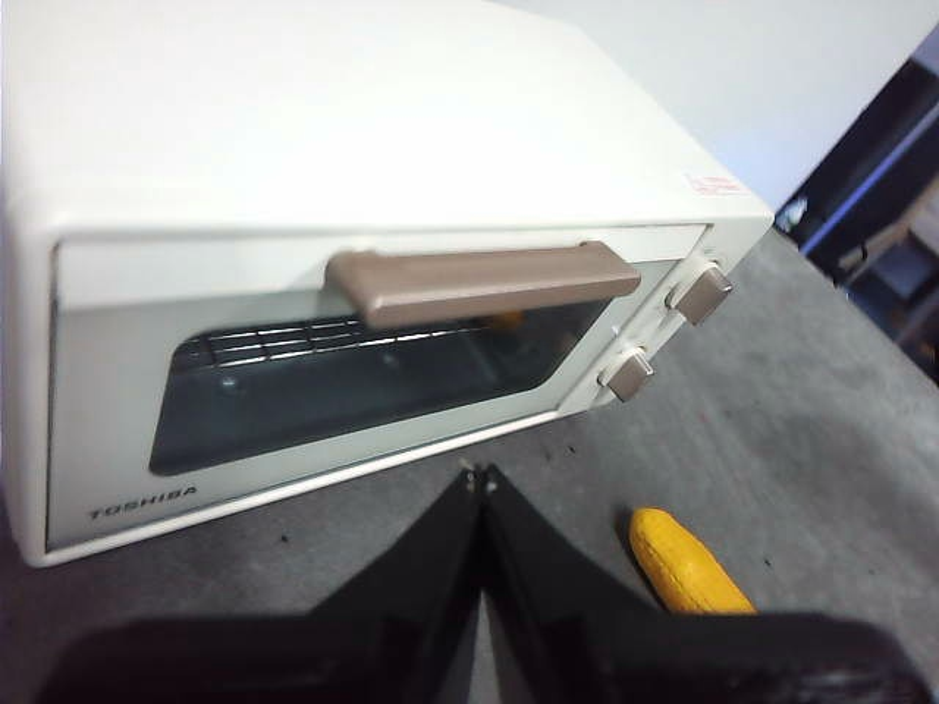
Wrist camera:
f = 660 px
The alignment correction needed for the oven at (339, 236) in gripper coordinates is 1.7 inches to the left and 1.3 inches up.
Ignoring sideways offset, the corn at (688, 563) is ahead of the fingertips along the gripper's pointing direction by 8.6 inches.
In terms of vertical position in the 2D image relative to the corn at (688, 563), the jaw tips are further up.
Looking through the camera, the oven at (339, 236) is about 8.3 inches away.
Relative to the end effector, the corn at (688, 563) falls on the right.
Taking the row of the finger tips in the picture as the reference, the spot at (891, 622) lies below it.
